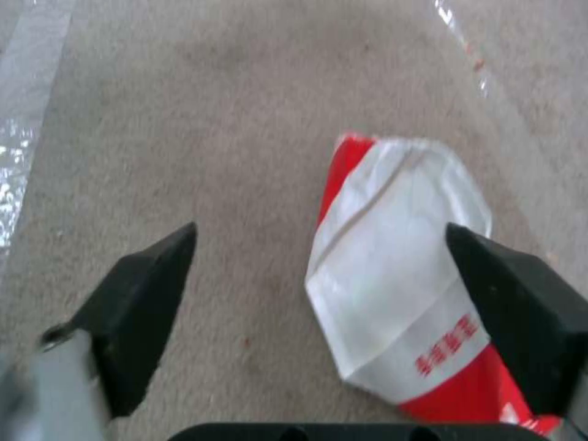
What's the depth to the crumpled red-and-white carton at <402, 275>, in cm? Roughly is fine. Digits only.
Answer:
15
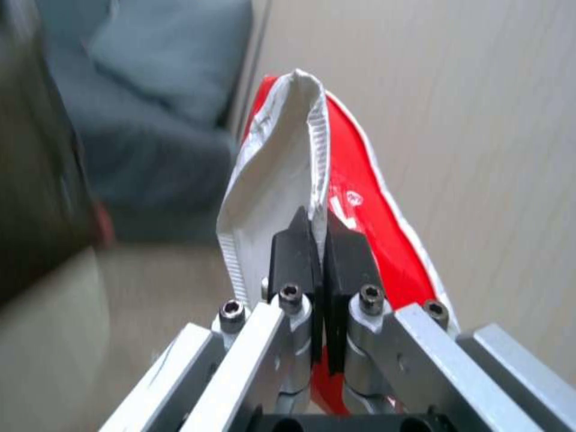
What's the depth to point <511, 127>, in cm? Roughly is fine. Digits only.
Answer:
47
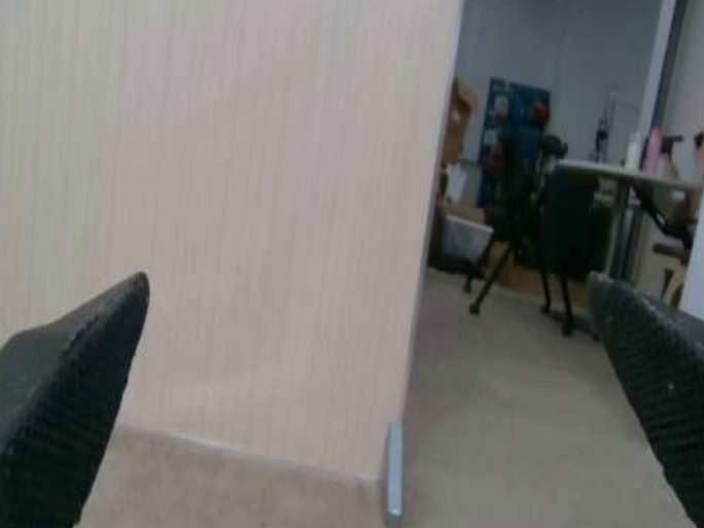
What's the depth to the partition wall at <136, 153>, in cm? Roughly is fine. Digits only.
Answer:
93
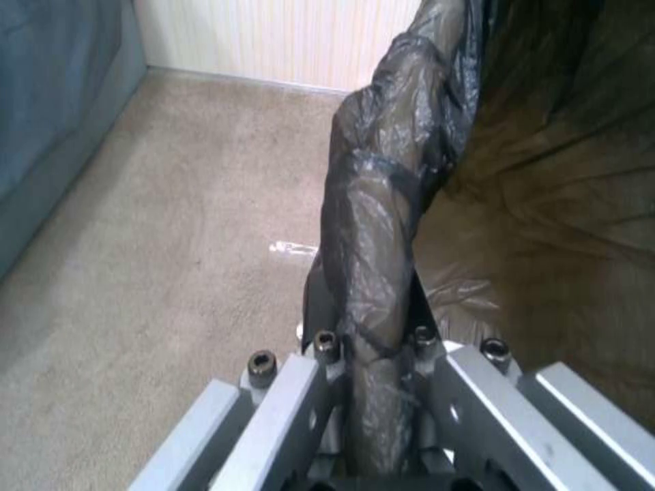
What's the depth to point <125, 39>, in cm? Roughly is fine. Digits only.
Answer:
71
